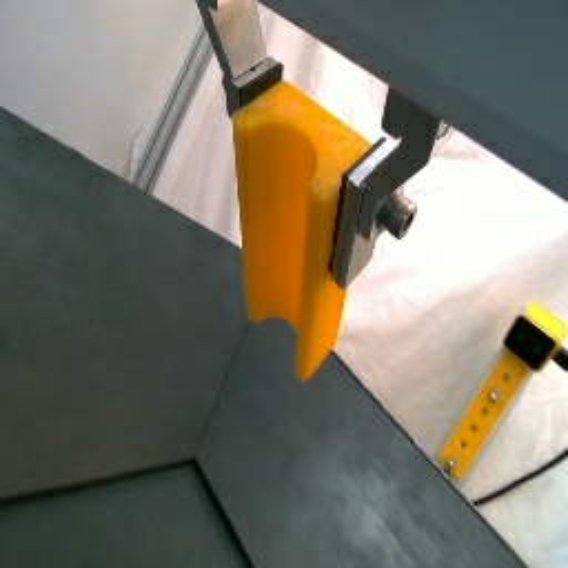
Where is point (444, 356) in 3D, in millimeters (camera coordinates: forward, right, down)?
(469, 227, 71)

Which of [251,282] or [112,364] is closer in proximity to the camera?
[251,282]

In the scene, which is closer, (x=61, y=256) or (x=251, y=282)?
(x=251, y=282)

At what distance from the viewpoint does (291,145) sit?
130mm

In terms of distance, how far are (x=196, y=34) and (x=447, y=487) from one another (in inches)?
32.77

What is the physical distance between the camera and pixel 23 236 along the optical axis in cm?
25.6

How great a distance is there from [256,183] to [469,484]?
1.517 ft

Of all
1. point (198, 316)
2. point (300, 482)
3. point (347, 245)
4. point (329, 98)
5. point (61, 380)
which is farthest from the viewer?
point (329, 98)

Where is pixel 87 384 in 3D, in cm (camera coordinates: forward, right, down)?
(28.5, -15.7, 6.1)

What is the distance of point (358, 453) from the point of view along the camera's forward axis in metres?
0.387

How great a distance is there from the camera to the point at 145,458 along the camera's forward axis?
0.325 m

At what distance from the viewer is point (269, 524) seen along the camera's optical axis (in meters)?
0.343

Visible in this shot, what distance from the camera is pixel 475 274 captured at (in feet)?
1.511

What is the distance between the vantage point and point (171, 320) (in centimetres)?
36.9

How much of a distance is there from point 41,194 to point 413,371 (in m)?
0.457

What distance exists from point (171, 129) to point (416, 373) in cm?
65.0

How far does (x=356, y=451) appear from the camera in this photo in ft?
1.274

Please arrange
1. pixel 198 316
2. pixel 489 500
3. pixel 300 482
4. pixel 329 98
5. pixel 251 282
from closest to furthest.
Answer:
pixel 251 282, pixel 300 482, pixel 198 316, pixel 489 500, pixel 329 98

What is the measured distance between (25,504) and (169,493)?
12.2 cm

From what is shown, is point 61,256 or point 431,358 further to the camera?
point 431,358

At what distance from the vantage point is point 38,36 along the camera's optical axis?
0.618 m

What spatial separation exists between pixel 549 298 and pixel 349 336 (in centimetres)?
25.1

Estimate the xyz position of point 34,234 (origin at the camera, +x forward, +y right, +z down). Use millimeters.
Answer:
(262, -185, -30)
